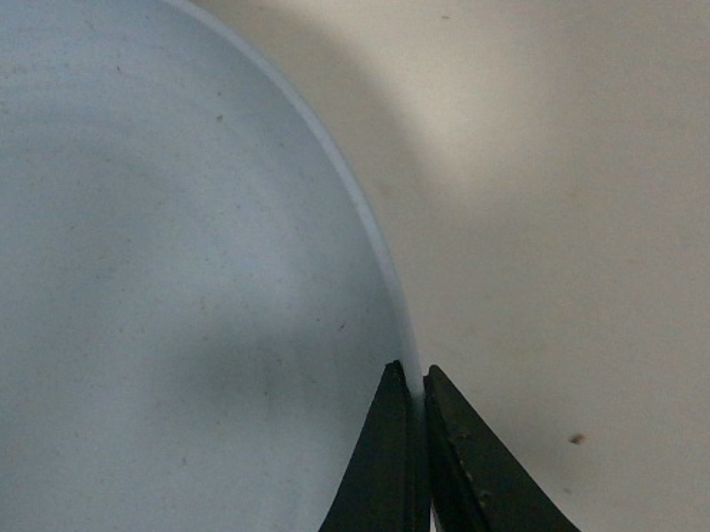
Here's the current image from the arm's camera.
The depth of the light blue plate seen at [101, 283] is 5.4 inches.
The segment joining the light blue plate seen at [101, 283] and the surface at [291, 179] has a length of 2.2 inches.
Going straight from the surface at [63, 376] to the surface at [297, 235] covers 2.7 inches.
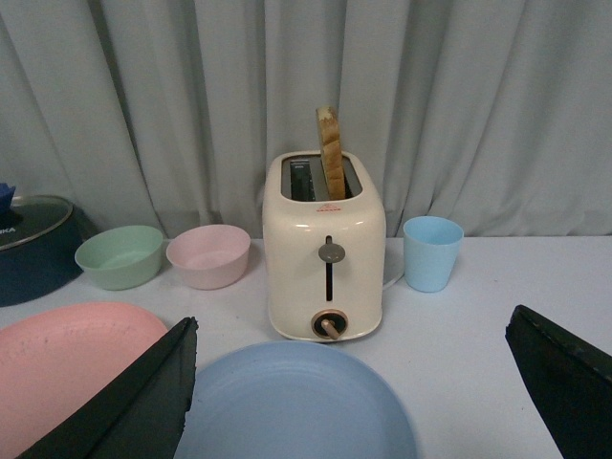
The depth of the blue plate seen at [287, 402] is 14.4 inches.
The segment joining the blue plate seen at [287, 402] and the surface at [56, 196] has a length of 19.5 inches.
Going straight from the surface at [354, 375] to the surface at [546, 343] covers 12.4 inches.
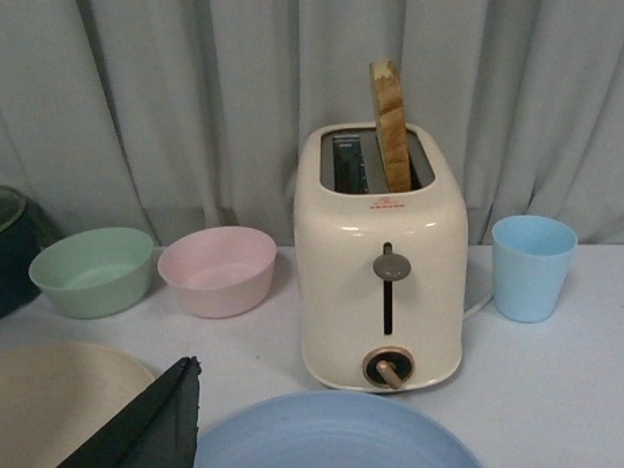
The depth of the cream-beige plate seen at [16, 422] is 17.1 inches.
The segment joining the surface at [422, 115] and the surface at [310, 443] has a length of 12.6 inches.
Going straight from the cream-beige plate seen at [16, 422] to the surface at [341, 298] covers 10.9 inches.
